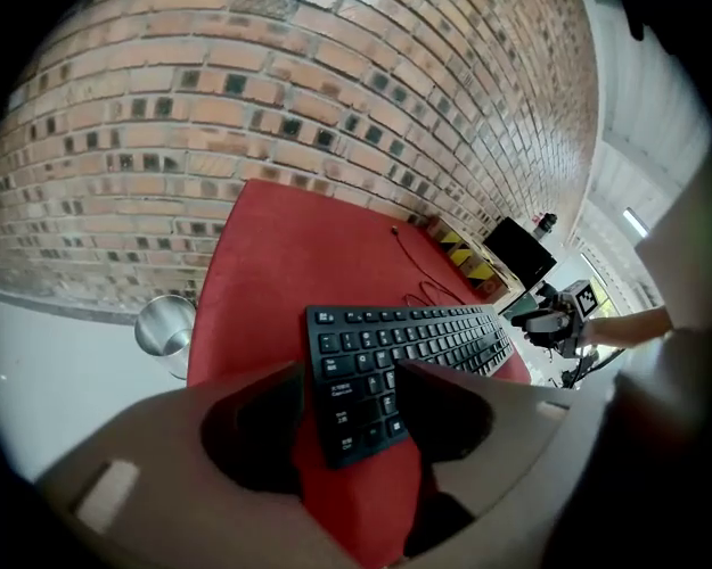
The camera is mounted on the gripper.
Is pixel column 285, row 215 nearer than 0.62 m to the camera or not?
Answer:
yes
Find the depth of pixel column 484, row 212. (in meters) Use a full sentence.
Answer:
Pixel column 484, row 212 has a depth from the camera of 0.742 m.
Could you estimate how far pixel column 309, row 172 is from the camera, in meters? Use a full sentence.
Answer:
The depth of pixel column 309, row 172 is 0.373 m.
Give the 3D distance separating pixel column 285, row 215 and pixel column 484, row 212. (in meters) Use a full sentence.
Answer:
Measured in 3D, the distance from pixel column 285, row 215 to pixel column 484, row 212 is 0.956 m.
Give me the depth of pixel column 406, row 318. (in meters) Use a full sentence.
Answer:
Relative to the camera, pixel column 406, row 318 sits at a depth of 0.200 m.
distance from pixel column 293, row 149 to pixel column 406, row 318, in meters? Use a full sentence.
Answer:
In the real scene, pixel column 293, row 149 and pixel column 406, row 318 are separated by 0.418 m, point to point.
